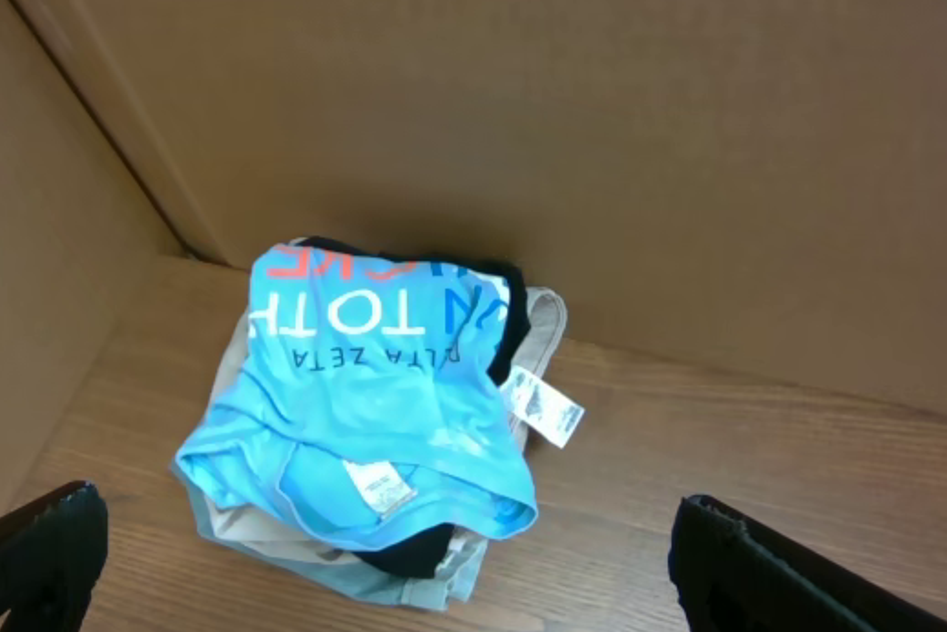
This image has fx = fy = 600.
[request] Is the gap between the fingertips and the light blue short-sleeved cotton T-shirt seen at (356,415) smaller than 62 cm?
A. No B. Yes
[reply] B.
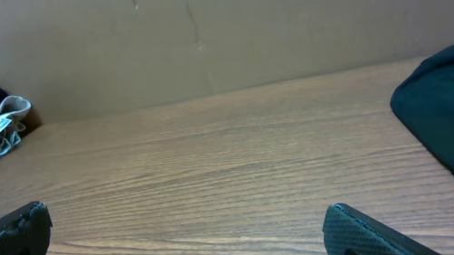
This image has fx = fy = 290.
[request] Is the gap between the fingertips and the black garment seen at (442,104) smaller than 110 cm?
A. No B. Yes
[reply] B.
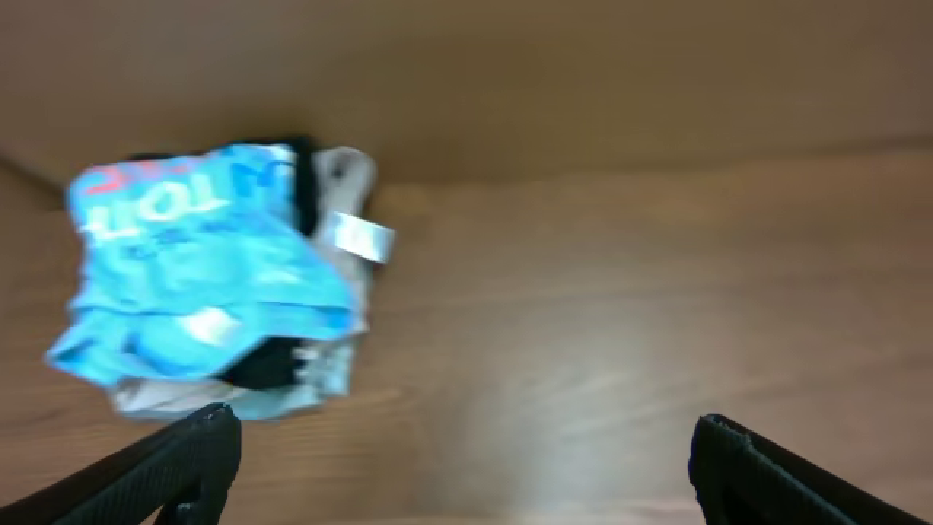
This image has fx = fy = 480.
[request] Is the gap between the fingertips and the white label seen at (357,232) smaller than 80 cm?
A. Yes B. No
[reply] A.
